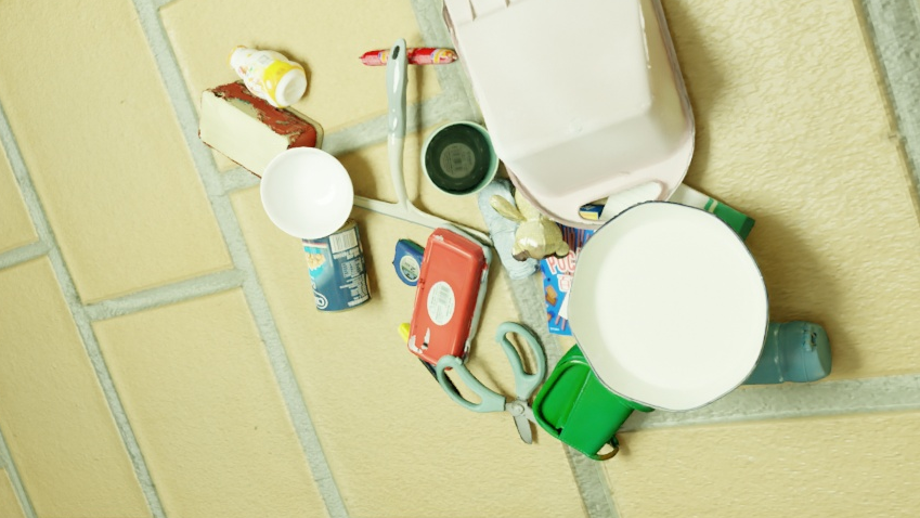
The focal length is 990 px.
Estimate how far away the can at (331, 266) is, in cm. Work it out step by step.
Edges: (330, 234), (347, 309)
Real size parallel to the image plane ≈ 10.2 cm
Size in pixels = √((347 − 330)² + (309 − 234)²) = 77 px
Depth = focal length × real size / size in pixels = 990 × 10.2 / 77 = 131.1 cm
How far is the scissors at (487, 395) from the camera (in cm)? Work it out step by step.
Edges: (523, 324), (523, 442)
Real size parallel to the image plane ≈ 14.7 cm
Size in pixels = 442 − 324 = 118 px
Depth = focal length × real size / size in pixels = 990 × 14.7 / 118 = 123.3 cm
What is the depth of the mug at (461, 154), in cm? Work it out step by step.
Edges: (422, 161), (499, 161)
Real size parallel to the image plane ≈ 8.8 cm
Size in pixels = 499 − 422 = 77 px
Depth = focal length × real size / size in pixels = 990 × 8.8 / 77 = 113.1 cm
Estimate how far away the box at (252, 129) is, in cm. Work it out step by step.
Edges: (206, 90), (316, 147)
Real size parallel to the image plane ≈ 16.5 cm
Size in pixels = √((316 − 206)² + (147 − 90)²) = 124 px
Depth = focal length × real size / size in pixels = 990 × 16.5 / 124 = 131.7 cm
